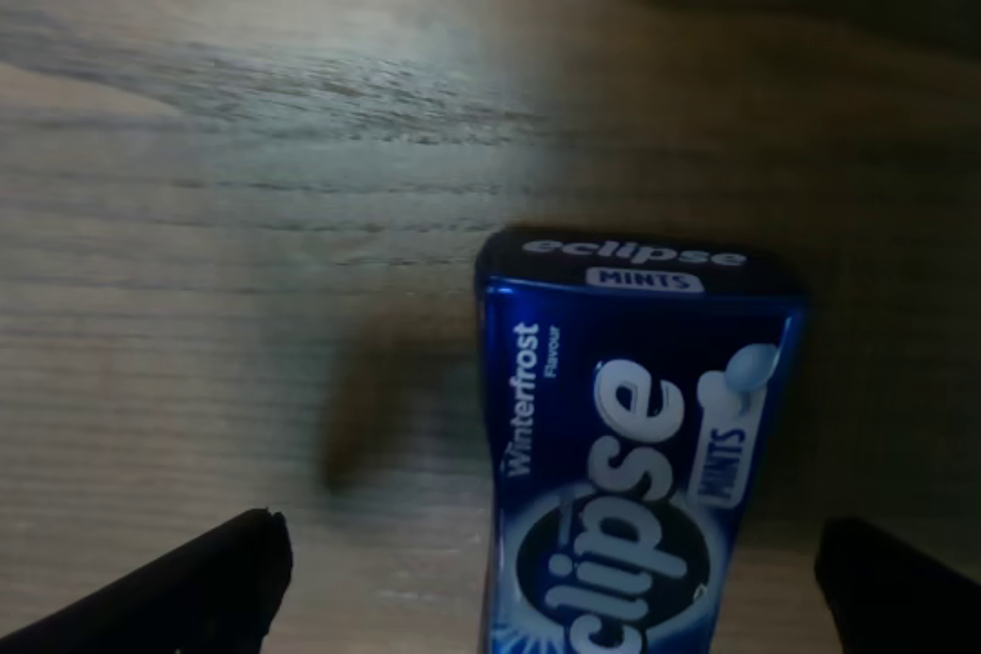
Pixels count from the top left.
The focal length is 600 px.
Prompt: Alignment to the blue mint pack at (629,436), two components please: lateral and vertical. Round it. Reply in plain English.
Response: For a straight-on approach to the blue mint pack at (629,436), shift the end effector 1 centimeter to the right and 3 centimeters up.

